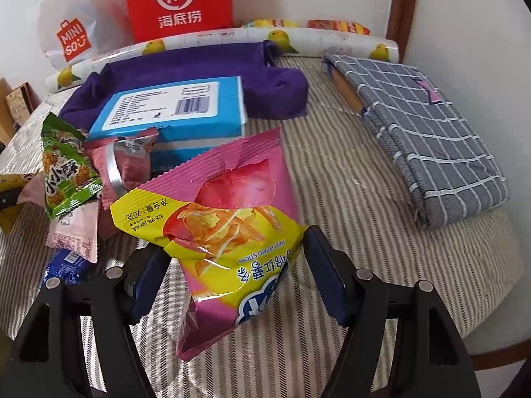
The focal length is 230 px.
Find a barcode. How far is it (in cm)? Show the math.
Pixel: (190, 105)
Endpoints: (176, 106), (209, 103)
Apparent span = sqrt((209 - 176)^2 + (106 - 103)^2) = 33 px
Real span: about 3.0 cm
Distance = focal length * real span / apparent span = 230 * 3.0 / 33 = 20.9 cm
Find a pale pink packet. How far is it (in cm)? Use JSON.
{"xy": [73, 231], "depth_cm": 14.2}
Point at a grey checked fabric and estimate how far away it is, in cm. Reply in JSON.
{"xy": [419, 120], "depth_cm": 23.4}
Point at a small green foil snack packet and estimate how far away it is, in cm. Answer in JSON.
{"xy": [71, 182], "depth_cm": 14.5}
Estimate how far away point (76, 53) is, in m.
0.385
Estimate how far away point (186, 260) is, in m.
0.087
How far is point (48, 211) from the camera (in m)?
0.144
